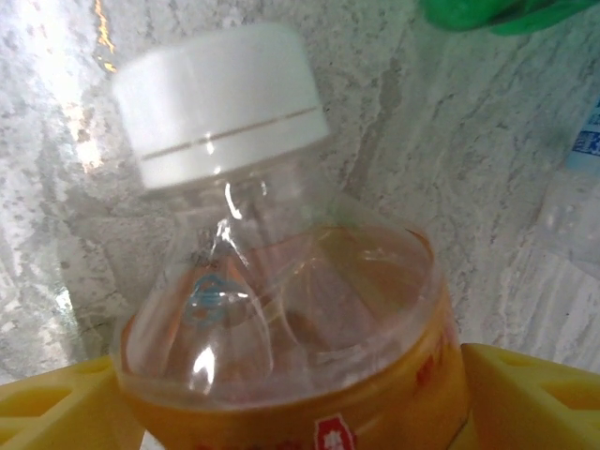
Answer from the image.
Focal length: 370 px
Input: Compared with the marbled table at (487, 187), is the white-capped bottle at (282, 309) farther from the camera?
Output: No.
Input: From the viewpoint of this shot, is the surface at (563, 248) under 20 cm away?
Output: Yes.
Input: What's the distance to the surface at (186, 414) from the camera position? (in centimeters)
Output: 6.3 cm.
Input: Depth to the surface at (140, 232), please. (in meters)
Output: 0.085 m.
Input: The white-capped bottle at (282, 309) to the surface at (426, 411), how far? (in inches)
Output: 1.3 in.
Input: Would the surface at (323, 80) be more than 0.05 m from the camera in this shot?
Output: Yes.
